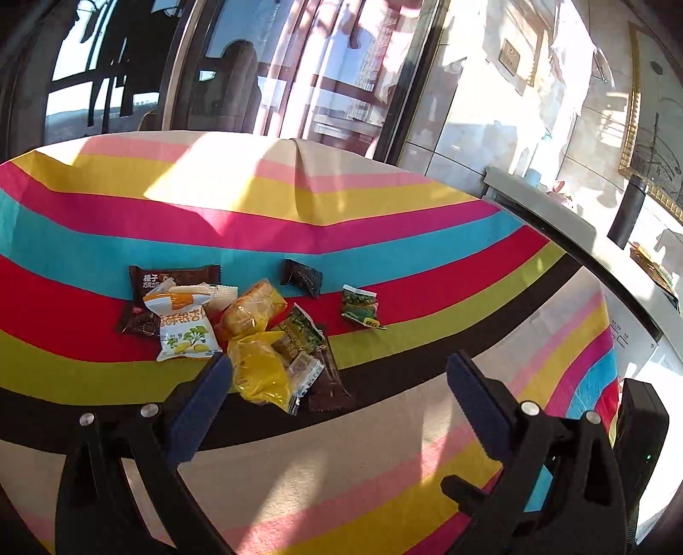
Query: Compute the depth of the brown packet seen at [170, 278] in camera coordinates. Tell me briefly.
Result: The brown packet seen at [170, 278] is at a depth of 20.5 centimetres.
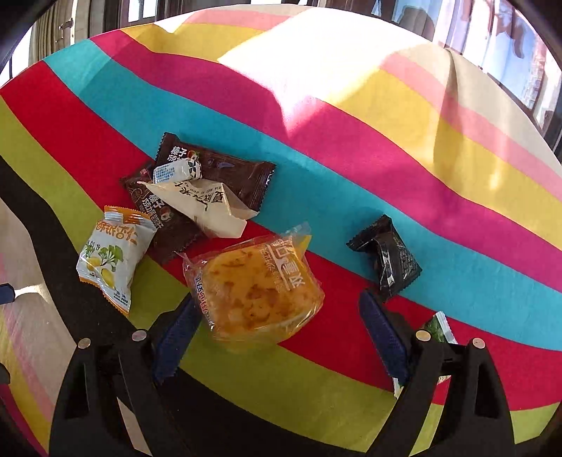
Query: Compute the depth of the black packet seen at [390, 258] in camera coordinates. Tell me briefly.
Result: The black packet seen at [390, 258] is at a depth of 12.5 centimetres.
